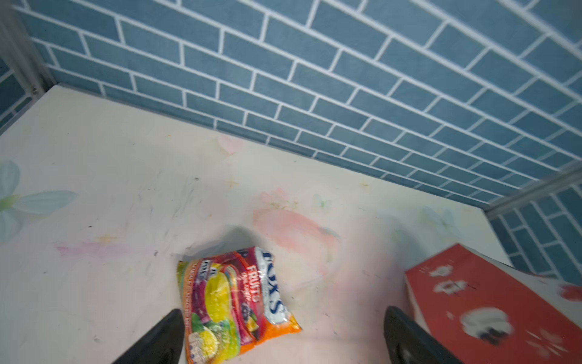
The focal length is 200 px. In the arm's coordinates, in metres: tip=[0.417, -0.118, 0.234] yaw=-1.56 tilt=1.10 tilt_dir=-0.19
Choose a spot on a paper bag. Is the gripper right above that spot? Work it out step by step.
Paper bag: pixel (488, 299)
Going straight down, the gripper lands at: (224, 336)
Offset right in the image ≈ 0.279 m
Offset up in the image ≈ 0.029 m
Image right, in the arm's axes = (cos(yaw), sin(yaw)) = (cos(-1.56), sin(-1.56)) = (0.011, -1.000)
Image up, in the arm's axes = (-sin(yaw), cos(yaw)) = (1.000, 0.011)
Move = offset right × image right + offset up × image up = 0.279 × (0.011, -1.000) + 0.029 × (1.000, 0.011) = (0.032, -0.279) m
Target = tip + move = (0.417, -0.118) + (0.032, -0.279) = (0.449, -0.397) m
Distance to move = √(0.032² + (-0.279)²) = 0.281 m
Lined up (within 0.02 m)? 0.281 ≥ 0.02, so no
